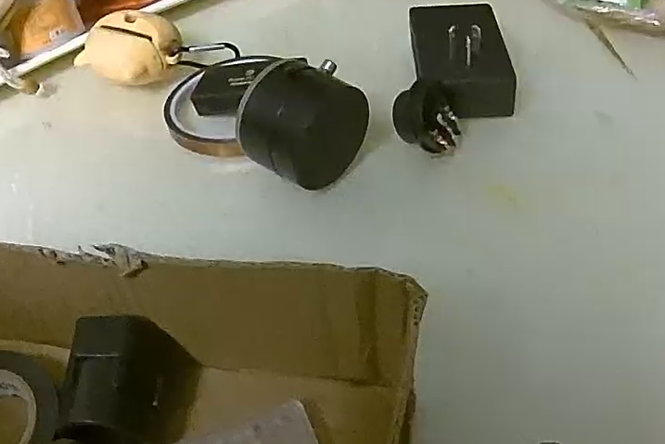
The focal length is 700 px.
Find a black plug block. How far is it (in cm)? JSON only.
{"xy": [462, 59], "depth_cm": 37.3}
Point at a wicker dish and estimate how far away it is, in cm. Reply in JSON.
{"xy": [643, 17], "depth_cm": 41.1}
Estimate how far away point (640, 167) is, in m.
0.346
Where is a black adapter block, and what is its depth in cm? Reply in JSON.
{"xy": [125, 384], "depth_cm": 26.0}
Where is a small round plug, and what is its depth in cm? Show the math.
Pixel: (427, 120)
Edges: (412, 84), (436, 153)
Span in pixels = √((436 − 412)² + (153 − 84)²) = 73 px
True span ≈ 3.9 cm
Distance = focal length × true span ÷ span in pixels = 700 × 3.9 ÷ 73 = 37.4 cm
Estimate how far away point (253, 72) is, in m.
0.399
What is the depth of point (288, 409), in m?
0.267
